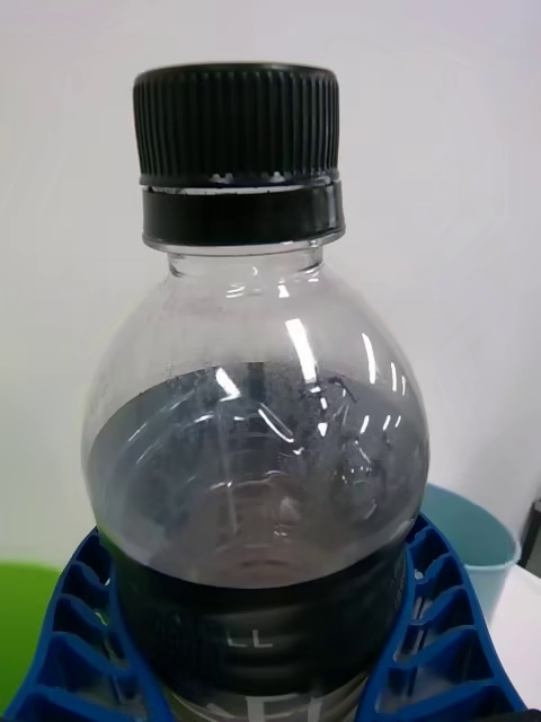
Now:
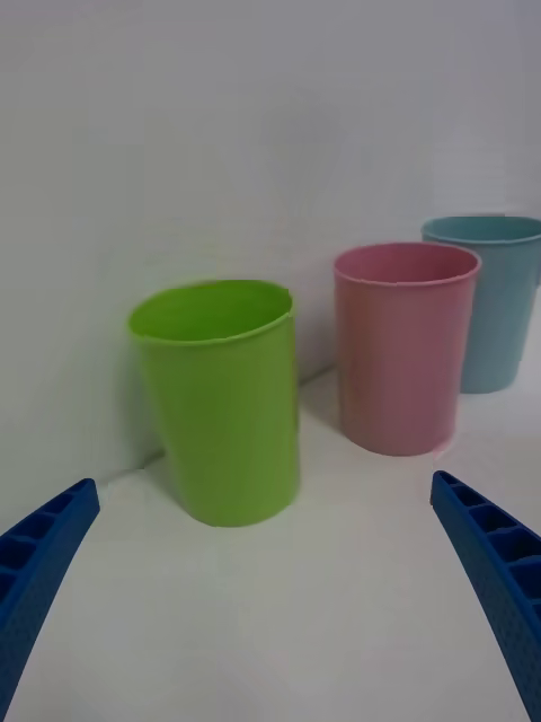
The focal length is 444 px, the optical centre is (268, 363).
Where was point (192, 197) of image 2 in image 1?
[17, 428]
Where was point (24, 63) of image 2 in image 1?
out of view
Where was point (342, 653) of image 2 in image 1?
out of view
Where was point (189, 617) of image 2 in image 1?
out of view
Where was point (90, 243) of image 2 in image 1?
out of view
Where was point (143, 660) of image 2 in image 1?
out of view
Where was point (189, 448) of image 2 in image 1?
out of view
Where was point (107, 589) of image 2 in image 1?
out of view
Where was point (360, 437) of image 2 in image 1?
out of view
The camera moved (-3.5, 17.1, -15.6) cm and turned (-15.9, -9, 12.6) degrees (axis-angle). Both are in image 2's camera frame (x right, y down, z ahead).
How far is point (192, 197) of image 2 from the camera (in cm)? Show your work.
Same point in image 1: (17, 428)
Lens distortion: small
With the camera's turn undone = (17, 428) rotated by (15.9, 9, -12.6) degrees = (110, 346)
Shift in y = 346 − 197 = 149 px
Pixels from centre = 346 − 363 = -17 px
Depth = (focal length × move down − pixels from centre × move ahead) / shift = (444 × 17.1 − (-17) × (-15.6)) / 149 = (7592.4 − 265.2) / 149 = 7327.2 / 149 = 49.2 cm
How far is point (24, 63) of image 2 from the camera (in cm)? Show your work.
Same point in image 1: out of view, so can't triangulate
Estimated depth ≈ 36.2 cm
